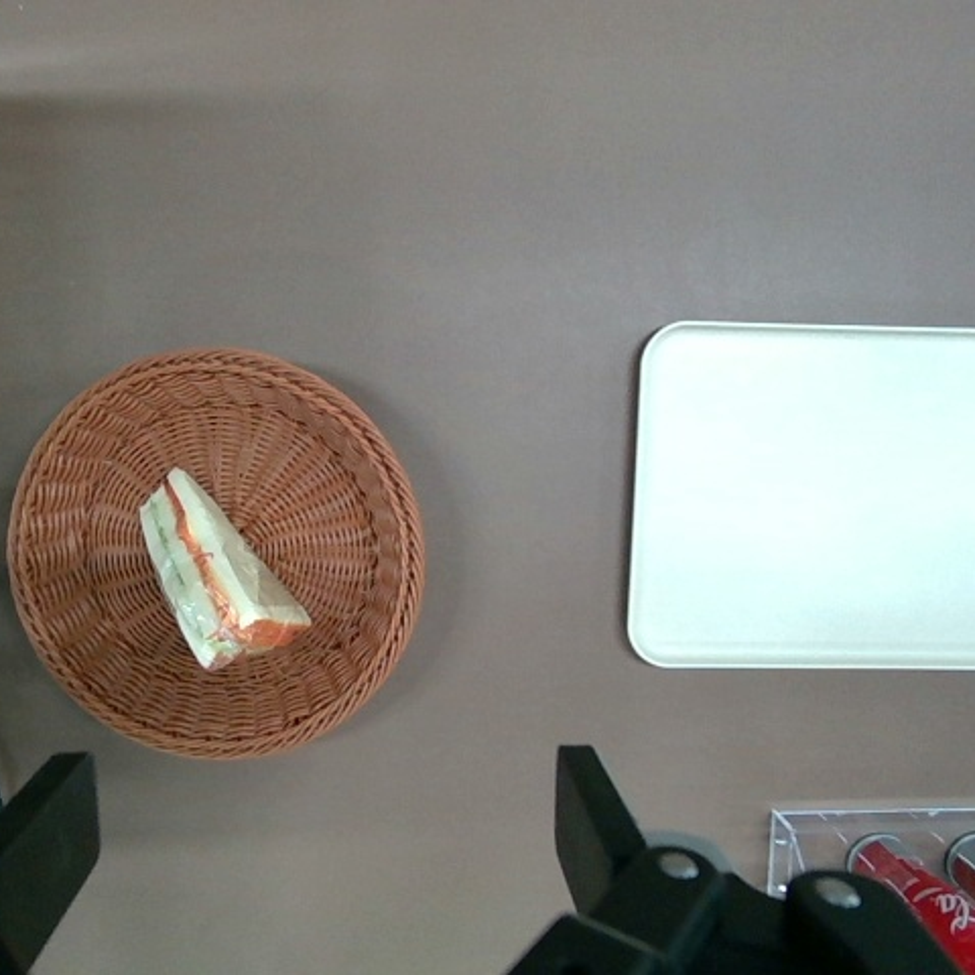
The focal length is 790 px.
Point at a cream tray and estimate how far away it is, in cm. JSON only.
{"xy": [850, 498], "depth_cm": 60.7}
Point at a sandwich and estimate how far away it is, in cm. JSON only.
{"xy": [212, 575], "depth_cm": 50.6}
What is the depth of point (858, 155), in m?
0.58
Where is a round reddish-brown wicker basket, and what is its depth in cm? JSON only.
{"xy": [80, 628], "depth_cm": 58.0}
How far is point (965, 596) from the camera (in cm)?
61.8
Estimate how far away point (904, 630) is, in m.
0.62
